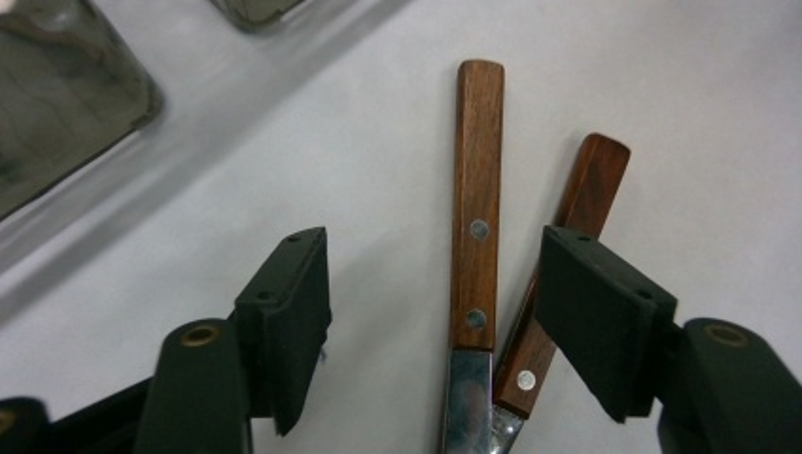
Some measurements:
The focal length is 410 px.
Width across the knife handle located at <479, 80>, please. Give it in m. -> 0.014 meters
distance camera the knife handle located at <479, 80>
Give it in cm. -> 14.0 centimeters
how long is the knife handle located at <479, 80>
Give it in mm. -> 96 millimeters
